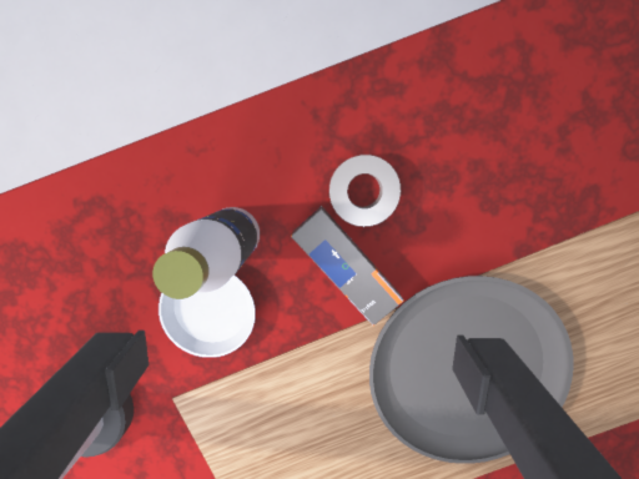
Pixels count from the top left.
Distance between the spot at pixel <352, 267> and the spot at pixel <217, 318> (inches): 6
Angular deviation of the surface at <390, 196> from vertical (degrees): 89
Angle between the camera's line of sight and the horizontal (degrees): 79
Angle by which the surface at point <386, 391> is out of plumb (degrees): 68
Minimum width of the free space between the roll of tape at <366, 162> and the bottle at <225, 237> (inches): 3
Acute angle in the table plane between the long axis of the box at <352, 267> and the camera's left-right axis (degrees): 48
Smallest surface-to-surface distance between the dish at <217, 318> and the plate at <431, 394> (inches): 5
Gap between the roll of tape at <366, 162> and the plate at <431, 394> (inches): 3
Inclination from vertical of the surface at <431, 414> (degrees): 90
